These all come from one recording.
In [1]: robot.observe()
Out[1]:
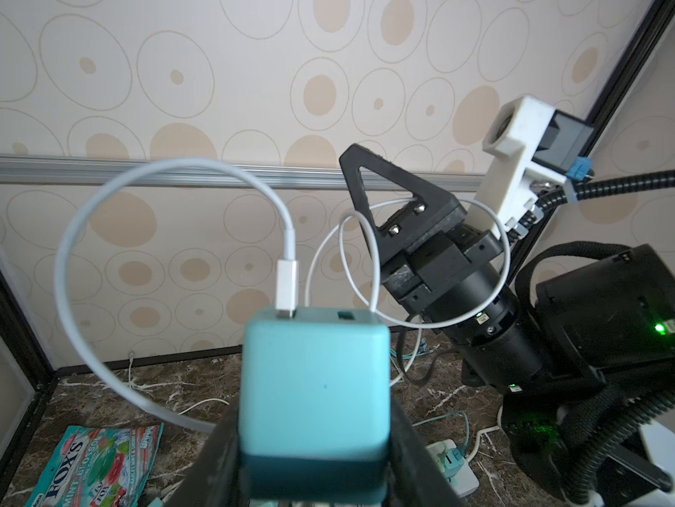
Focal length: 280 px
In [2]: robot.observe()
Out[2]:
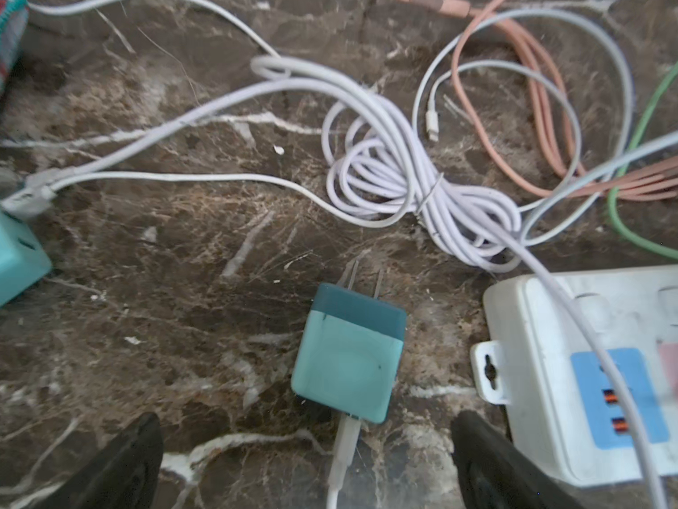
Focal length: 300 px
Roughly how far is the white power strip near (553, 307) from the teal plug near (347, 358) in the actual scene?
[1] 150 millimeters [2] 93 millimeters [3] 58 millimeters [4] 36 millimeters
2

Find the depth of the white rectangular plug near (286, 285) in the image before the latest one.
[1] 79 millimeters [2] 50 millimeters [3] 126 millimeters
1

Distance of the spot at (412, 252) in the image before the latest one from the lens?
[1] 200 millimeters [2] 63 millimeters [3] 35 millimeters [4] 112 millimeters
1

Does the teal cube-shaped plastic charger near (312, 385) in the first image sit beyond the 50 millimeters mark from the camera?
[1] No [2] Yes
2

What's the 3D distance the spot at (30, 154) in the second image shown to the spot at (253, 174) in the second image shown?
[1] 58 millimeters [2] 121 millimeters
2

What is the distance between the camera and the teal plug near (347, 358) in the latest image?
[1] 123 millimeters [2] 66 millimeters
1

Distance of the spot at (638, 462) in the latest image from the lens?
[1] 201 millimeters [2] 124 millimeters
2

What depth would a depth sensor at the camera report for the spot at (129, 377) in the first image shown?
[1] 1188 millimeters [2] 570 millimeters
2

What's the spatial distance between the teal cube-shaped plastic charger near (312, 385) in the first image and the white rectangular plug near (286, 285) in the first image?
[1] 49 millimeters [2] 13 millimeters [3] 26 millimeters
3

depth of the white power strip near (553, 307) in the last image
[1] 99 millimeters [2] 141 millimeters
2

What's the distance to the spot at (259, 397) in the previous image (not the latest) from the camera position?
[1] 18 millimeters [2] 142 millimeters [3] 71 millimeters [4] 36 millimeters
3

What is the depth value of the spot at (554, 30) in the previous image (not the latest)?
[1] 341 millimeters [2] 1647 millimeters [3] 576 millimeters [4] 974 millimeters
3

